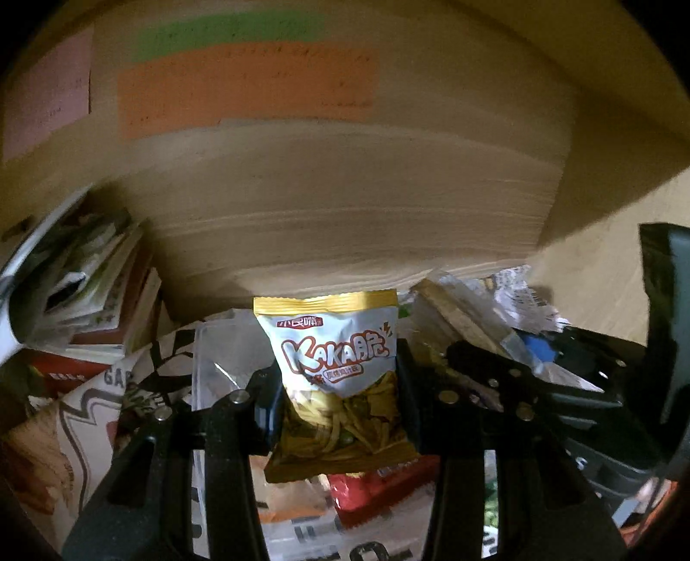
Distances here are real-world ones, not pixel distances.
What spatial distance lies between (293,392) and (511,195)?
0.329 metres

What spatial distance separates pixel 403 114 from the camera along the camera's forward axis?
0.621 ft

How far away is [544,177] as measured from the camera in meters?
0.270

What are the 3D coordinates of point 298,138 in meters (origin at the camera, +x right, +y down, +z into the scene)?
(-0.036, -0.109, 0.182)

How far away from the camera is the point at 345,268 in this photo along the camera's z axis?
0.909ft

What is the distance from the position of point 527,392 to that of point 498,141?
256mm

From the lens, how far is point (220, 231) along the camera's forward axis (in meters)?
0.210

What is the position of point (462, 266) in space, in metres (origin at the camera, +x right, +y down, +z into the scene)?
(0.158, -0.018, 0.332)

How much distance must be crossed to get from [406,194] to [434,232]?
6.4cm

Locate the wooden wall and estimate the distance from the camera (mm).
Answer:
[345, 193], 225 mm

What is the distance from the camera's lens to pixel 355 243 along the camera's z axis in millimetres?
261

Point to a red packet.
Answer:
[380,487]

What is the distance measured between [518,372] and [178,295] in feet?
0.941

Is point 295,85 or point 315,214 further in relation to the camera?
point 315,214

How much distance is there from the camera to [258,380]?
9.4cm

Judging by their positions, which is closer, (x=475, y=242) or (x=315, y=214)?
(x=315, y=214)

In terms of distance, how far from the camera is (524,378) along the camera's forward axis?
0.098 metres

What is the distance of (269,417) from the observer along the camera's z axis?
0.076 meters

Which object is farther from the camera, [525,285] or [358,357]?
[525,285]
